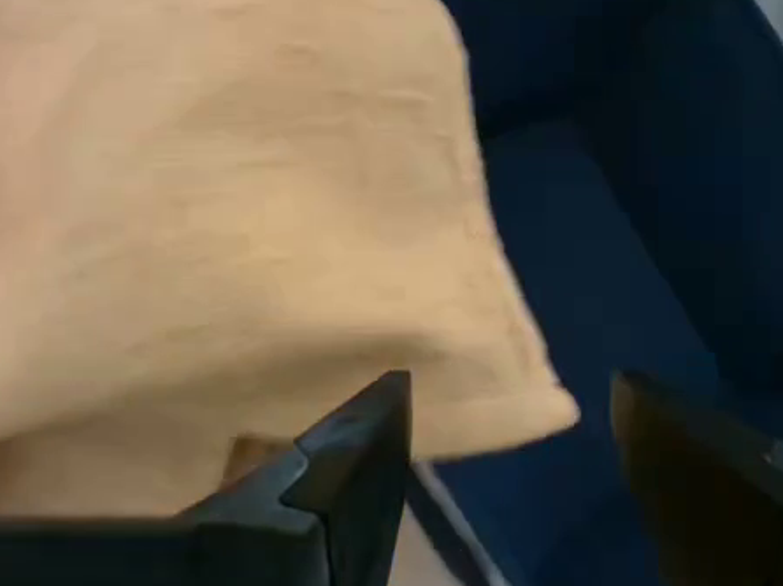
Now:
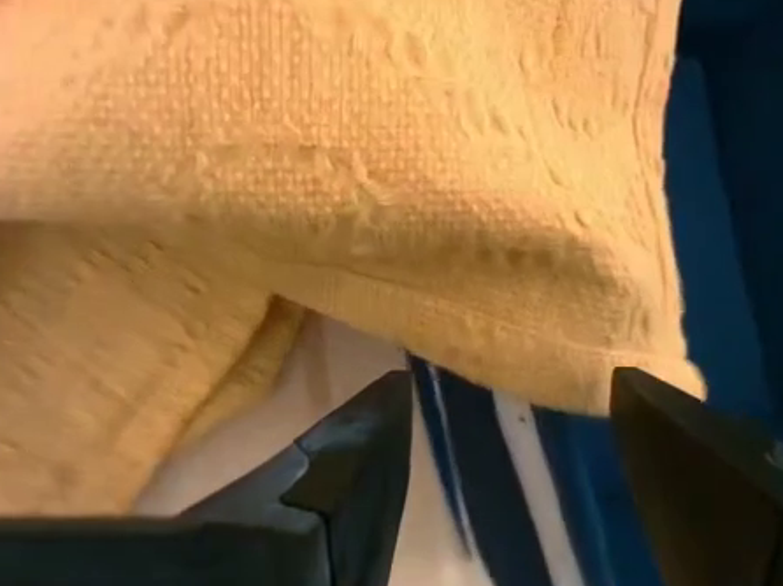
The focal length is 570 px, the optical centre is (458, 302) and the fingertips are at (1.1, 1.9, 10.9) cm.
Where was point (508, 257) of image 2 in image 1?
[359, 360]
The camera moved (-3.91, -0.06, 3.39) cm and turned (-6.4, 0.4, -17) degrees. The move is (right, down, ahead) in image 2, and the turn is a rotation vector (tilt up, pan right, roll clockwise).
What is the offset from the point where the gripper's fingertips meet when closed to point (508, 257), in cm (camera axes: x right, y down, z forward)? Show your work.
Same point in image 1: (359, 360)
Lens distortion: small
Without the rotation = (359, 360) rotated by (6.4, -0.4, 17) degrees = (352, 265)
Parallax in x = 352 − 508 = -156 px
Pixels from centre = 352 − 458 = -106 px
Depth = (focal length × move right − pixels from centre × move ahead) ÷ parallax = (570 × (-3.91) − (-106) × 3.39) ÷ (-156) = (-2228.7 − (-359.34)) ÷ (-156) = -1869.36 ÷ (-156) = 12.0 cm
Right of the camera = (x − centre x) × depth ÷ focal length = (508 − 458) × 12.0 ÷ 570 = 1.1 cm
Down from the camera = (y − centre y) × depth ÷ focal length = (257 − 302) × 12.0 ÷ 570 = -0.9 cm
Offset = (right, down, depth) − fingertips = (1.1, -0.9, 12.0) − (1.1, 1.9, 10.9) = (0.0, -2.8, 1.1) cm
Between the fingers? no
